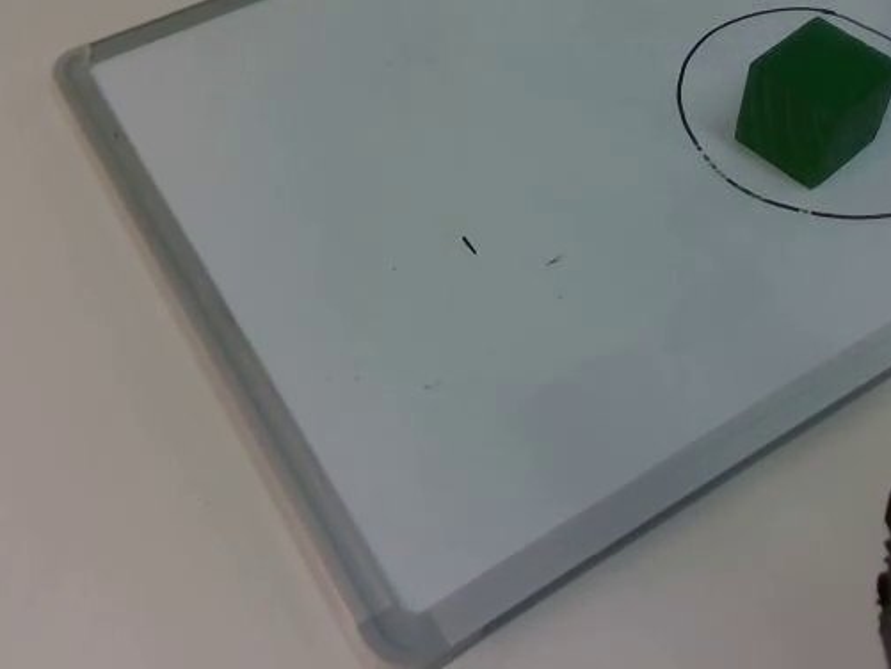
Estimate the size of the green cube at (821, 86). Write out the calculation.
Physical span ≈ 6.7 cm
Endpoints: (775, 166), (850, 37)
Span in the image = √((850 - 775)² + (166 - 37)²) = 149 px
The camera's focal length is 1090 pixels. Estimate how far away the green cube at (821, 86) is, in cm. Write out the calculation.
Depth = focal length · physical span / span in the image = 1090 · 6.7 / 149 = 49.0 cm
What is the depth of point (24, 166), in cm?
53.7
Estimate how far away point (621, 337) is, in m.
0.46
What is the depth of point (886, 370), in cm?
45.2
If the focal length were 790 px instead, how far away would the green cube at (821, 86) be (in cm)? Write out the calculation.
Depth = focal length · physical span / span in the image = 790 · 6.7 / 149 = 35.5 cm
